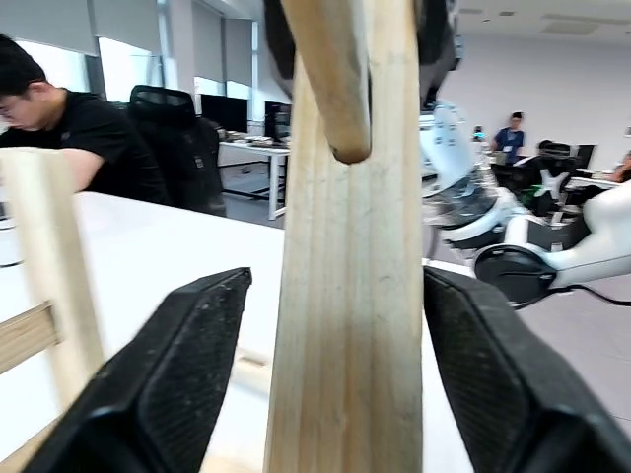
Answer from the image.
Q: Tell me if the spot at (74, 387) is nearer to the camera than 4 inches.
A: No.
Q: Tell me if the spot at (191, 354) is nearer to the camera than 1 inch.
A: No.
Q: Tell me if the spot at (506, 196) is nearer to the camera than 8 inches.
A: No.
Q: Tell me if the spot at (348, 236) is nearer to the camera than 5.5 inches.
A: Yes.
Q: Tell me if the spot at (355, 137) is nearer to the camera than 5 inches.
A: Yes.
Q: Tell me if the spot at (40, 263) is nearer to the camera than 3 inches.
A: No.
